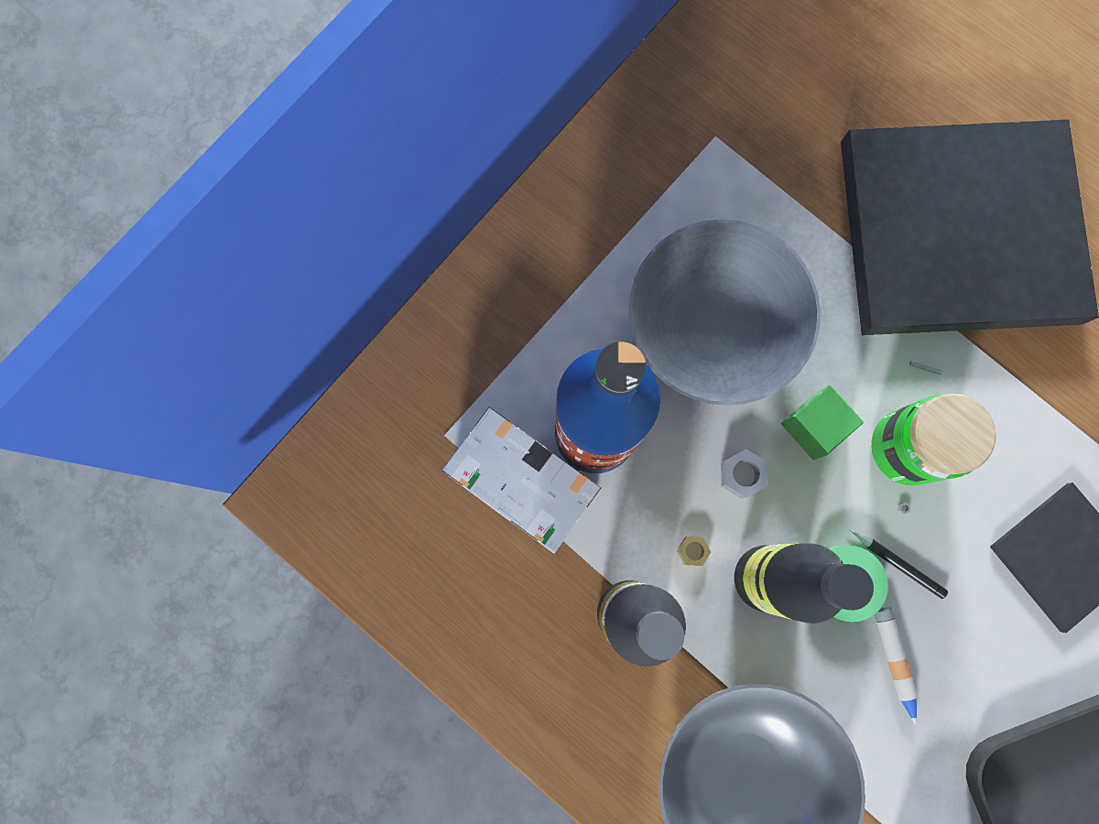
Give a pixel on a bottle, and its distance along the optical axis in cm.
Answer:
(800, 582), 64.7 cm

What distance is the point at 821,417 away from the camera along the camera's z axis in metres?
0.797

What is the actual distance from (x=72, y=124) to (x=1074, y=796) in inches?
74.28

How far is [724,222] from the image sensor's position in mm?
812

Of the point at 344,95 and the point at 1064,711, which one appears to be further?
the point at 1064,711

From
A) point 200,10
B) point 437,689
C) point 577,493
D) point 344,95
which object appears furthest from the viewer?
point 200,10

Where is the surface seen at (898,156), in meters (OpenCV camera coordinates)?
(0.333, -0.244, 0.855)

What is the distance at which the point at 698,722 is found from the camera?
778mm

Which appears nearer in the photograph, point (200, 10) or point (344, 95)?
point (344, 95)

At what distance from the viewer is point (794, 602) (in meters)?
0.661

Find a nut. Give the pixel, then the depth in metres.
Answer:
(756,467), 0.819 metres

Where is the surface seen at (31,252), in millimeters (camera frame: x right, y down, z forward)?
(-971, -300, 1683)

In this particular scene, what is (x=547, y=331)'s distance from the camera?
85.5 cm

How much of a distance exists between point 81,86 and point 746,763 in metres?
1.715

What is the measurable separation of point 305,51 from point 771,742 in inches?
26.23

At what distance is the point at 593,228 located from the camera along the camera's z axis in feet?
2.867

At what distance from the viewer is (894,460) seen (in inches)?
31.00

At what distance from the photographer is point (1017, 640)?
81.0cm

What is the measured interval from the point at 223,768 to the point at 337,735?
0.661 feet
